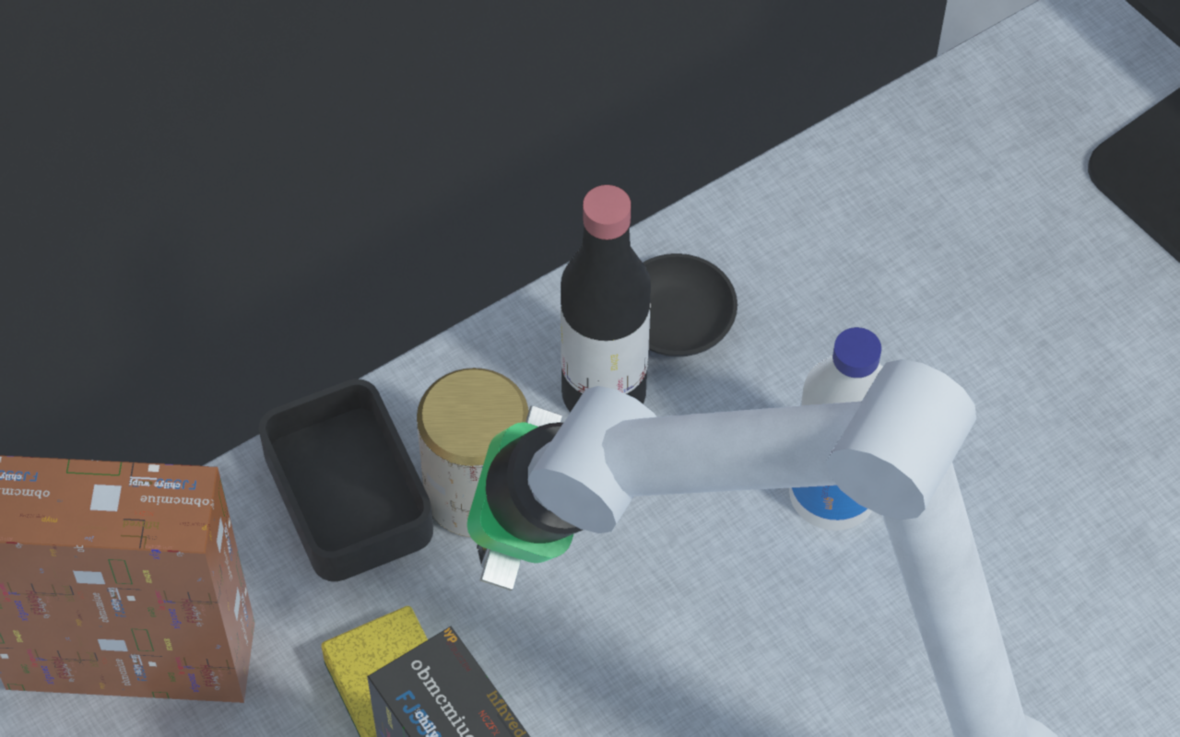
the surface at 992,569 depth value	1.82m.
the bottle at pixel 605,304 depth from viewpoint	1.75m.
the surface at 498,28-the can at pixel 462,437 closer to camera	The can at pixel 462,437.
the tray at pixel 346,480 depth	1.85m.
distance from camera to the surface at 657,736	1.75m.
